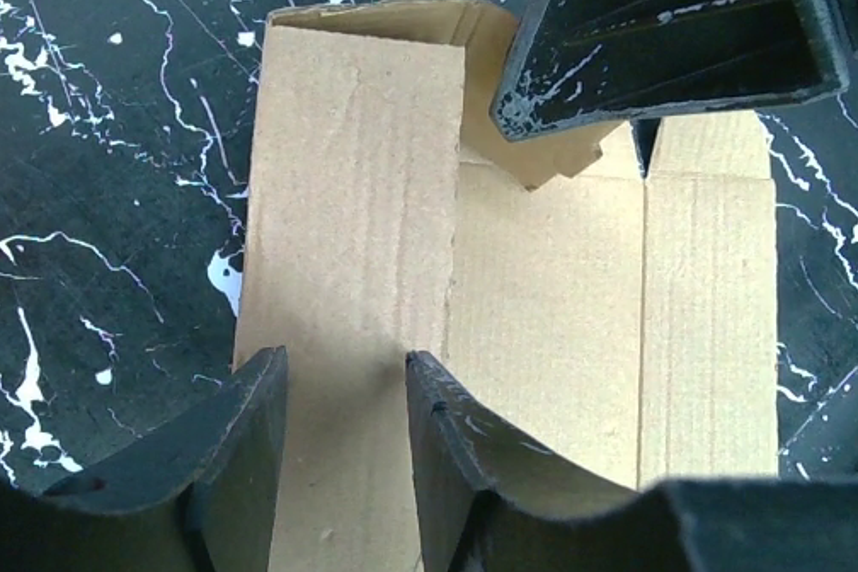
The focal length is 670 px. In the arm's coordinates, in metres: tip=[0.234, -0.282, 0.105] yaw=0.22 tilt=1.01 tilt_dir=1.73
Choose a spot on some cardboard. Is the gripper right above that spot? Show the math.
Cardboard: at (598, 305)
Going straight down, the gripper lands at: (342, 364)
Offset right in the picture ≈ 0.104 m
Offset up in the picture ≈ 0.024 m
Picture right, in the arm's axes = (cos(yaw), sin(yaw)) = (cos(0.22), sin(0.22)) = (0.976, 0.218)
Picture up, in the arm's axes = (-sin(yaw), cos(yaw)) = (-0.218, 0.976)
Move = offset right × picture right + offset up × picture up = 0.104 × (0.976, 0.218) + 0.024 × (-0.218, 0.976) = (0.096, 0.046) m
Goal = tip + move = (0.234, -0.282) + (0.096, 0.046) = (0.330, -0.236) m
Distance to move = √(0.096² + 0.046²) = 0.106 m
Lined up (within 0.02 m)? 0.106 ≥ 0.02, so no
